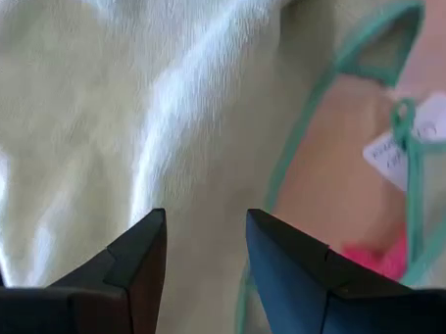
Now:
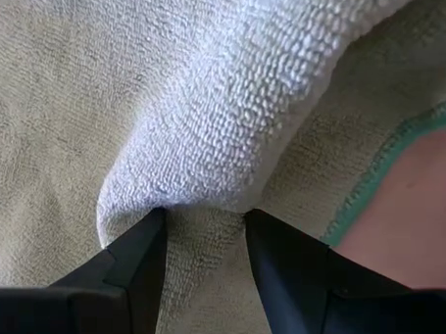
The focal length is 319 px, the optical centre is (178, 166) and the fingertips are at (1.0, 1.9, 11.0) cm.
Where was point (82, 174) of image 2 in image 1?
[121, 140]
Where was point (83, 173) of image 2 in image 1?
[122, 139]
